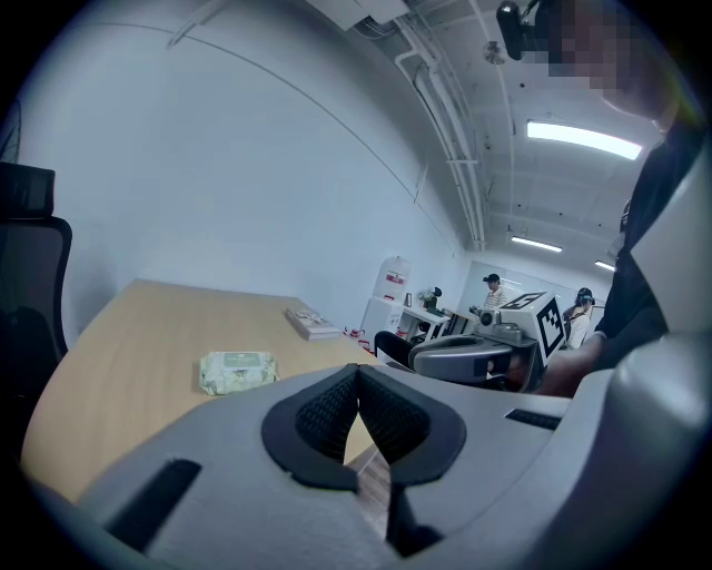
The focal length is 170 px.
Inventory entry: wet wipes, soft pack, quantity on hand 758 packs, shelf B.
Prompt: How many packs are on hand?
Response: The entry lists 758 packs on hand.

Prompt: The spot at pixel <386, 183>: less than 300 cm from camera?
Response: yep

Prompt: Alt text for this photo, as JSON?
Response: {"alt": "Fisheye view past a gray gripper toward a wooden table with a soft pack on it, with people in the room behind"}

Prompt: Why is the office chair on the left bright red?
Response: It isn't red; it's black.

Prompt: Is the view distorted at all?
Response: Yes, strong fisheye distortion with dark corners.

